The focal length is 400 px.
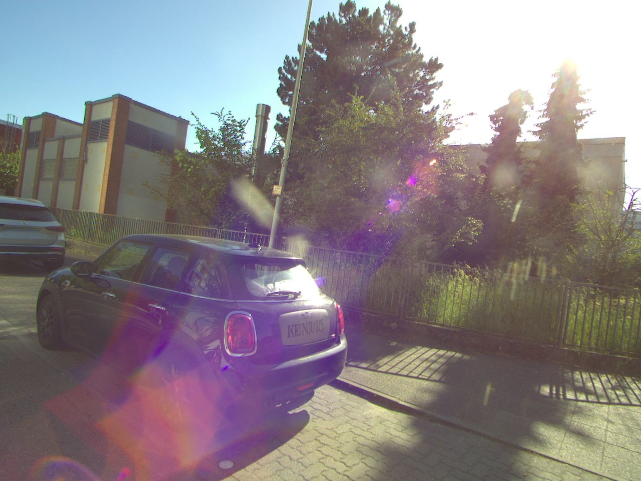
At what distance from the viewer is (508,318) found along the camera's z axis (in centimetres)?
717

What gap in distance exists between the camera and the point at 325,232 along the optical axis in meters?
11.3

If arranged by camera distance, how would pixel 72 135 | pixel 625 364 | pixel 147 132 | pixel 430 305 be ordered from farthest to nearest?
pixel 72 135
pixel 147 132
pixel 430 305
pixel 625 364

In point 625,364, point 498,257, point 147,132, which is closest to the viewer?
point 625,364

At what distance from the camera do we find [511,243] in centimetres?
1411

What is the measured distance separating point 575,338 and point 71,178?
21.6 meters

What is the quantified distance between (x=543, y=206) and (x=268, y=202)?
11.4 metres

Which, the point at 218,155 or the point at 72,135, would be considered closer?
the point at 218,155

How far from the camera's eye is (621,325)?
22.8 feet

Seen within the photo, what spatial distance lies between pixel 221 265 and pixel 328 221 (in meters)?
7.32

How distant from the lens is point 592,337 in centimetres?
616

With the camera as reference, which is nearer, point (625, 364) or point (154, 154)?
point (625, 364)

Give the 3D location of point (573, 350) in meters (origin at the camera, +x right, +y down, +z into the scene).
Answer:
(4.09, 1.71, 6.12)

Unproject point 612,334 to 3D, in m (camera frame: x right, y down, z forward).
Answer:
(5.22, 1.61, 6.73)

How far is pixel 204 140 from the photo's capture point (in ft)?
47.6

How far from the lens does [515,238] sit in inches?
543

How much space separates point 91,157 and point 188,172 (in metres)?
7.28

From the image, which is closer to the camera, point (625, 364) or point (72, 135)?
point (625, 364)

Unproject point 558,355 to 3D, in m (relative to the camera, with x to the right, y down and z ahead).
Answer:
(3.84, 1.78, 6.10)

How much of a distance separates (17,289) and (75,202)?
1305cm

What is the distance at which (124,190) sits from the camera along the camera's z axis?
17807mm

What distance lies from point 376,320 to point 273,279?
147 inches

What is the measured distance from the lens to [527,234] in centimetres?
1387
